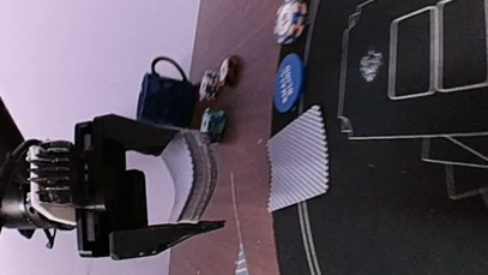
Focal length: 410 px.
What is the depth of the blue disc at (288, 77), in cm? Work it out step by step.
Actual span ≈ 4.8 cm
Edge pixels: (288, 55), (288, 111)
Span in pixels = 111 - 55 = 56 px
Depth = focal length · actual span / span in pixels = 410 · 4.8 / 56 = 35.1 cm
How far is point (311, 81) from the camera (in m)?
0.301
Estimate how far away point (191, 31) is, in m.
0.828
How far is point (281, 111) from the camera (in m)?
0.334
